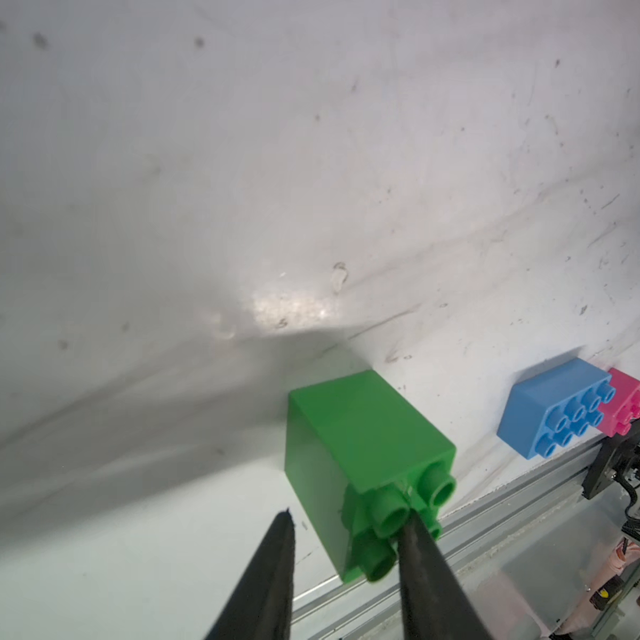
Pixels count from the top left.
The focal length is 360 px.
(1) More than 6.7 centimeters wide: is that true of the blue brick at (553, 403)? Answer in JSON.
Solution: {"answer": false}
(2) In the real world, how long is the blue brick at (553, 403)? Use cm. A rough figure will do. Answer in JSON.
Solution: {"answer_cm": 7}
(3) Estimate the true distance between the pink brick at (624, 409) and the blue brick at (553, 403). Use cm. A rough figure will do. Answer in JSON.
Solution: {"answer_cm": 11}
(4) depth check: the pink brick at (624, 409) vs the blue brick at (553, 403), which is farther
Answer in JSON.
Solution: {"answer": "pink brick"}
